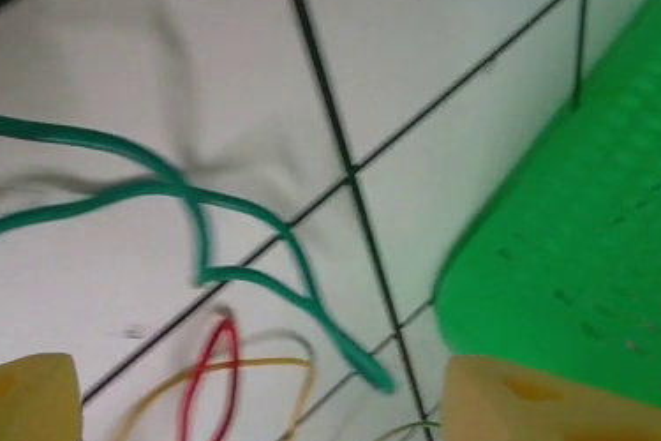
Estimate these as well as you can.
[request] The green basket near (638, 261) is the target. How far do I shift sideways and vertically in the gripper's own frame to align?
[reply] right: 4.5 inches and down: 2.1 inches
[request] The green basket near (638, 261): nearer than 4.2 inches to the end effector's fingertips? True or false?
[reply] false
